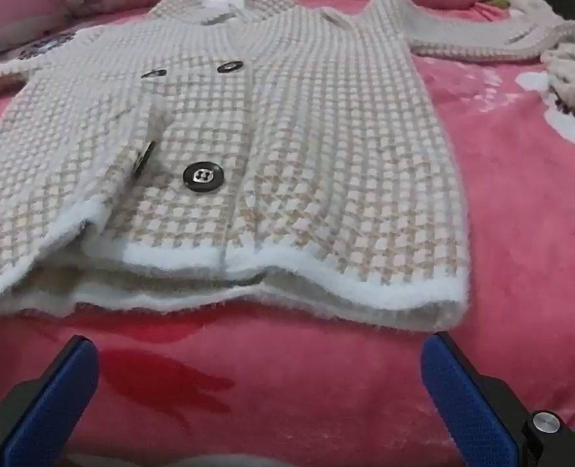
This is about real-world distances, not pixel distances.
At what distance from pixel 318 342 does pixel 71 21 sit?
868mm

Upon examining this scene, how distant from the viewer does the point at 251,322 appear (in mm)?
214

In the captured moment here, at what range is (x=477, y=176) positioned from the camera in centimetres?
28.1

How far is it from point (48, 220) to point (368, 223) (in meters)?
0.20

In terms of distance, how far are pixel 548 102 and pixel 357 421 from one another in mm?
429

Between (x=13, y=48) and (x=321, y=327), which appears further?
(x=13, y=48)

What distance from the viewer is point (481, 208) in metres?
0.26

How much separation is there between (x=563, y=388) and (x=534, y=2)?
83.6 cm

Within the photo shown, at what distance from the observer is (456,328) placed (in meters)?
0.21

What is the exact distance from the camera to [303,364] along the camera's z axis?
208 mm

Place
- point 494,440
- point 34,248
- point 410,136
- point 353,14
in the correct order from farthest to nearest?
point 353,14 > point 410,136 > point 34,248 > point 494,440

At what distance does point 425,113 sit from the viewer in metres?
0.31

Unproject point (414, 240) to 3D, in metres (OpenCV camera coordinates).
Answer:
(0.076, 0.004, 0.230)

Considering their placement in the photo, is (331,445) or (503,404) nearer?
(503,404)

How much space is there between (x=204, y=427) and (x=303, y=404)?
0.06 metres

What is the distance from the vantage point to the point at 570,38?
0.54 meters

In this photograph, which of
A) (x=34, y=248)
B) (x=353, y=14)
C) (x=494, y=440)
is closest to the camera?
(x=494, y=440)

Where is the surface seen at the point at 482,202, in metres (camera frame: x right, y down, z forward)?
(0.140, -0.021, 0.261)

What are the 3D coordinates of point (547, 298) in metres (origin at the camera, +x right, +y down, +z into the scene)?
(0.165, 0.041, 0.211)

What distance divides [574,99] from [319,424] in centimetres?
50.0

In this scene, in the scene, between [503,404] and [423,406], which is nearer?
[503,404]

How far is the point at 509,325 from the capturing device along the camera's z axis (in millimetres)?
204

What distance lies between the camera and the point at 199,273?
21.2 centimetres
